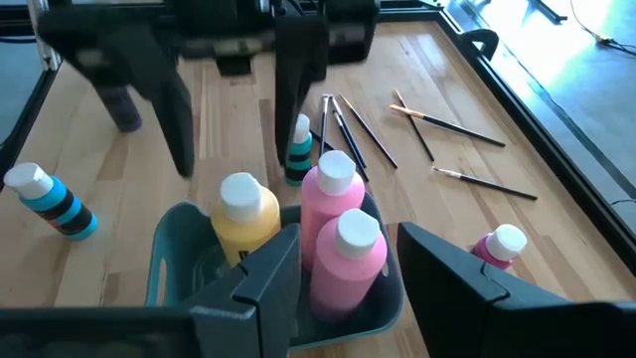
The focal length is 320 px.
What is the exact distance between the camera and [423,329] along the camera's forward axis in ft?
0.282

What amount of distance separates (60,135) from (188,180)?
0.668 feet

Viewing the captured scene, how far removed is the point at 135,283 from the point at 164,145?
193 mm

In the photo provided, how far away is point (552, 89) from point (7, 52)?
2.516 meters

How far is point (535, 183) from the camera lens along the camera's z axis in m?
0.449

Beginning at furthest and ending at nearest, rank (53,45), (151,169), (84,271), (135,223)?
1. (151,169)
2. (135,223)
3. (84,271)
4. (53,45)

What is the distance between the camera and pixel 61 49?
168 mm

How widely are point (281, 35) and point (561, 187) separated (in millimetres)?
459

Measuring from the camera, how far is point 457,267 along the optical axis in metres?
0.073

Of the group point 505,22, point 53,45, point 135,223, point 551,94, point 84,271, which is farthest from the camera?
point 505,22

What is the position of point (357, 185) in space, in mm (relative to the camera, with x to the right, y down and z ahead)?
(24, 5, 246)

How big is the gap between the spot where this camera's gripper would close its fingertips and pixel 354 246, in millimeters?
89

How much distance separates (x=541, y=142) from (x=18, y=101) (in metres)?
0.786

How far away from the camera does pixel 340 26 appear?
18.6 centimetres

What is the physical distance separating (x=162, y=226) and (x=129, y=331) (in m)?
0.282

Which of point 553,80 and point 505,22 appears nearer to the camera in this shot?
point 553,80

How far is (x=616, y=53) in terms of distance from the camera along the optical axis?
2.363m

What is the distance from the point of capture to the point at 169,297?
0.281 metres

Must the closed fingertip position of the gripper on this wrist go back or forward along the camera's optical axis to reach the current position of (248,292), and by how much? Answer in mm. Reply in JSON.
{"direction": "back", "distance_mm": 48}

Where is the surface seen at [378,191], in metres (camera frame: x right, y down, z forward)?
(0.069, 0.016, 0.423)

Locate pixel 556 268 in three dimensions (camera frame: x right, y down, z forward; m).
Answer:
(0.271, 0.105, 0.373)

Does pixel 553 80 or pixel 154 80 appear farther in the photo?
pixel 553 80

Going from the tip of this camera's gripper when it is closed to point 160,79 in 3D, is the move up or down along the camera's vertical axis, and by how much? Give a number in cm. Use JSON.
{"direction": "up", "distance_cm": 7.2}

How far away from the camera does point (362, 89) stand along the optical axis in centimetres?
54.5

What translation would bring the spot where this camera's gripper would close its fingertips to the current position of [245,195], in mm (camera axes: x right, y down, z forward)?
(-62, -8, 101)

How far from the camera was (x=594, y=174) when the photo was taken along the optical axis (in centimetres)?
162.3

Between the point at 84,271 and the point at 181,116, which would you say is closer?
the point at 181,116
